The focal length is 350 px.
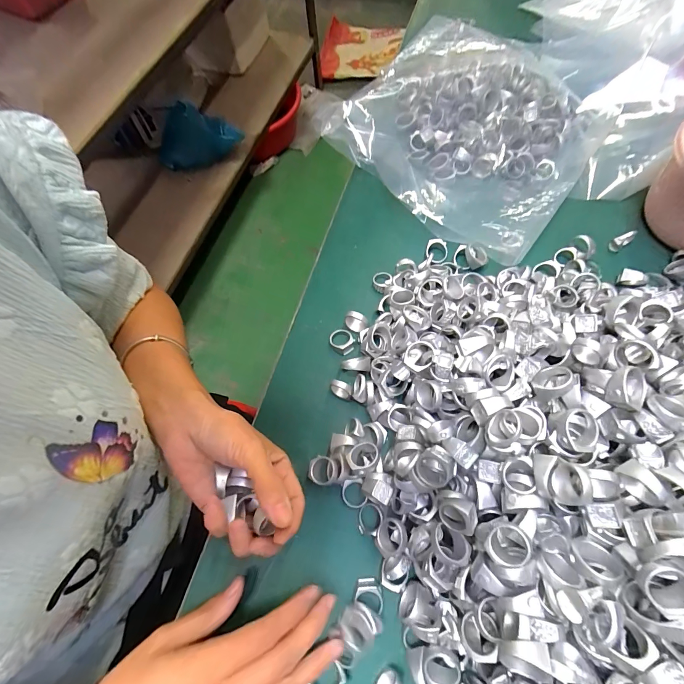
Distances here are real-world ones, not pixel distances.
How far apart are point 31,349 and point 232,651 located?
0.682ft

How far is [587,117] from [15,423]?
635 millimetres

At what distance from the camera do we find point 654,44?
1.363 feet

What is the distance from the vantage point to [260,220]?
4.493 feet

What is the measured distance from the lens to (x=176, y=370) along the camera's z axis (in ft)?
0.954

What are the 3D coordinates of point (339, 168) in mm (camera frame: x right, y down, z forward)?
(-8, -677, 1352)

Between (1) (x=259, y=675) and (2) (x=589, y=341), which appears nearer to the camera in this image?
(1) (x=259, y=675)

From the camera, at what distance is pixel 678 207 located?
0.341m

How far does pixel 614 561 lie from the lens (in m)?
0.200

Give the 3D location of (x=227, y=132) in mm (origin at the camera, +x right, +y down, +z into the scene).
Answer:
(-361, -658, 1087)

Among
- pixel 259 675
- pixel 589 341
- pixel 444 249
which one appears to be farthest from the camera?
pixel 444 249

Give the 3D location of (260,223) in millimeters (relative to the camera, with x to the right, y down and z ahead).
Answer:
(-320, -463, 1359)

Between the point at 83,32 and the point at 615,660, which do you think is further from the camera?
the point at 83,32

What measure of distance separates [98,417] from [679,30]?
715mm

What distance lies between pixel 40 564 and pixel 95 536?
33 mm

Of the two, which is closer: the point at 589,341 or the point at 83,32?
the point at 589,341

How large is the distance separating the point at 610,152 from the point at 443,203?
255 mm

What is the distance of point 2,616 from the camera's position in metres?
0.170

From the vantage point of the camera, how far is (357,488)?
0.941 ft

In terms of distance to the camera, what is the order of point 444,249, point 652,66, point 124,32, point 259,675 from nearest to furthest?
point 259,675
point 444,249
point 652,66
point 124,32

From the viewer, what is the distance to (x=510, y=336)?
25.5 cm

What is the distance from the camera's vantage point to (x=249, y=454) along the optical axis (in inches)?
8.95

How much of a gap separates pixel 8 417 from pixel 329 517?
22.0 cm
